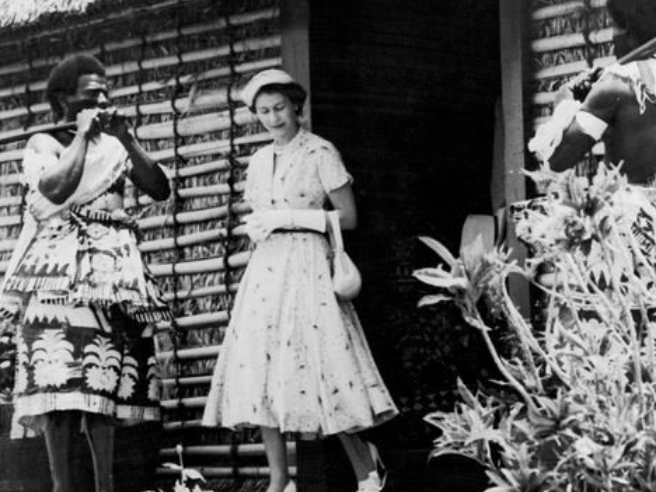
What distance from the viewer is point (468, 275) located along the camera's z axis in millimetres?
3463

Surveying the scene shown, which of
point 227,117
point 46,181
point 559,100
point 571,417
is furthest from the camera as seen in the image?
point 227,117

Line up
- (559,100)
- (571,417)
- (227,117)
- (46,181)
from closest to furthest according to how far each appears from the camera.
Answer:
(571,417)
(559,100)
(46,181)
(227,117)

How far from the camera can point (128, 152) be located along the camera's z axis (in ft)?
20.1

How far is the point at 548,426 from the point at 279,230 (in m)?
2.94

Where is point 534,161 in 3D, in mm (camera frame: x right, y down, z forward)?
(786, -320, 5867)

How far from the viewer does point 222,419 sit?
235 inches

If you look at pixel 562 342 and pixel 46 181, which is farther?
pixel 46 181

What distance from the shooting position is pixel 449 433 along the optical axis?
348cm

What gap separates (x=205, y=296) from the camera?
23.0 feet

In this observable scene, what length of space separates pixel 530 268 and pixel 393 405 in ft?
7.88

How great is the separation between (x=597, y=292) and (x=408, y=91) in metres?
3.53

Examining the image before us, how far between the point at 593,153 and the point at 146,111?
8.16 feet

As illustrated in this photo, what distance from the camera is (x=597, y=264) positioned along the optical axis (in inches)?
168

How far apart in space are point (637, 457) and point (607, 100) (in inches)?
67.2

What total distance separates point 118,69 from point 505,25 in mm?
2342

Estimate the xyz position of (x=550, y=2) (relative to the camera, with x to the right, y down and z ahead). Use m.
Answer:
(0.85, -0.93, 5.89)

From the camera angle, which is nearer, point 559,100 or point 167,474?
point 559,100

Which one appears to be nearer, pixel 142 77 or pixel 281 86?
pixel 281 86

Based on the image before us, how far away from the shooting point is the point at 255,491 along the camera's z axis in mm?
6582

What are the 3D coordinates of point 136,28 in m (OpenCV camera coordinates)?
(-0.93, -1.06, 7.47)

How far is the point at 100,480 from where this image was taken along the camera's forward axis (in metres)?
5.94

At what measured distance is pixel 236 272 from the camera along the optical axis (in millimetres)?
6904
